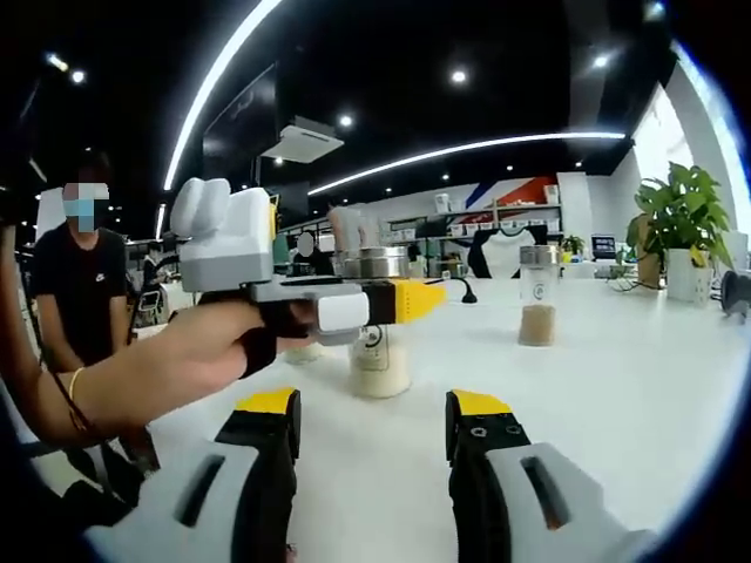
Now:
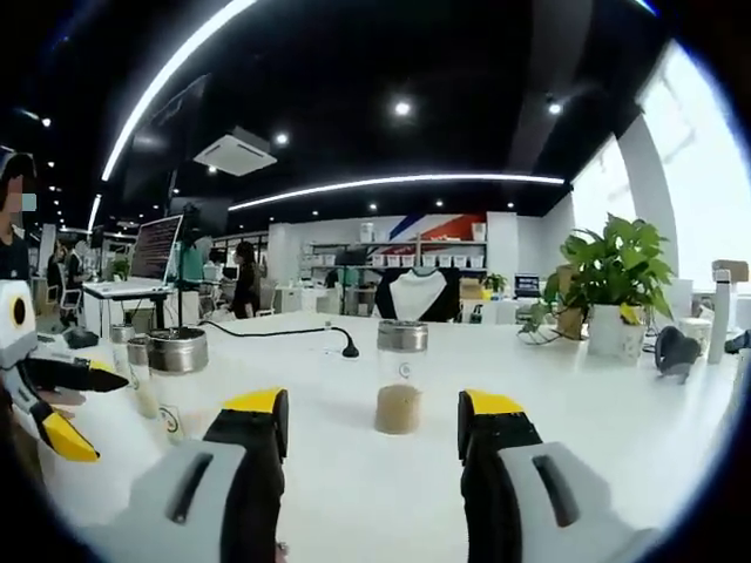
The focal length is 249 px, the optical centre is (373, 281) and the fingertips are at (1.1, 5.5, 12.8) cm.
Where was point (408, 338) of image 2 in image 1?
[543, 255]
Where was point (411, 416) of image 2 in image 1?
[551, 331]
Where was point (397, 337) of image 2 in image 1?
[533, 254]
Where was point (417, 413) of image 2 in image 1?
[553, 327]
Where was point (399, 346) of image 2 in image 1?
[536, 262]
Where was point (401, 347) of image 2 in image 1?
[538, 263]
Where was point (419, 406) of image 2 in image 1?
[555, 322]
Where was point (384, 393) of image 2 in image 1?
[526, 311]
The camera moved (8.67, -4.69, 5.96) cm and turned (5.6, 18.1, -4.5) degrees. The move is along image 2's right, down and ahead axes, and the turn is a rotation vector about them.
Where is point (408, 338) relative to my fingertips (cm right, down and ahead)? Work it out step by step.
Same point in image 1: (543, 255)
Lens distortion: too large to triangulate
Depth by eye ≈ 23.9 cm
Right of the camera ≈ 3.5 cm
Down from the camera ≈ 5.7 cm
Offset = (right, down, depth) − fingertips = (3.5, 5.7, 23.9) − (1.1, 5.5, 12.8) = (2.4, 0.2, 11.1) cm
Is that point where the fingertips would close? no
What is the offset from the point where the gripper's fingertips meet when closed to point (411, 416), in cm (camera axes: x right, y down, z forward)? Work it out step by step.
Same point in image 1: (551, 331)
Lens distortion: too large to triangulate
Depth by eye ≈ 24.0 cm
Right of the camera ≈ 4.2 cm
Down from the camera ≈ 14.8 cm
Offset = (right, down, depth) − fingertips = (4.2, 14.8, 24.0) − (1.1, 5.5, 12.8) = (3.1, 9.3, 11.2) cm
Is that point where the fingertips would close? no
